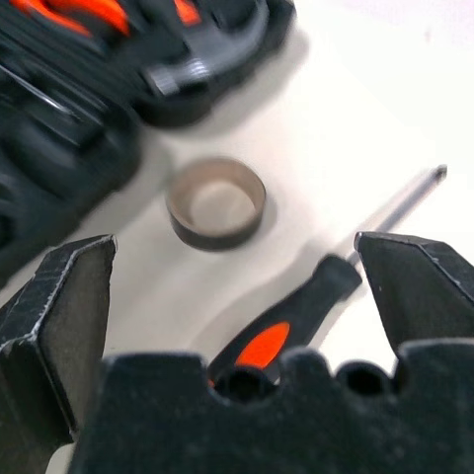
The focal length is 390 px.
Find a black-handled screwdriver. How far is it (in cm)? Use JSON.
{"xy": [291, 321], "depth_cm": 17.8}
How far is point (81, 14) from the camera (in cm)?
26.9
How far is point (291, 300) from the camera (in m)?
0.18
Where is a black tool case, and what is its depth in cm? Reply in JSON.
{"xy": [2, 173], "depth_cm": 20.3}
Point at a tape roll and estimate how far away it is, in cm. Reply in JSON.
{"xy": [201, 173], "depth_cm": 21.8}
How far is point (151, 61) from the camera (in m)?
0.24
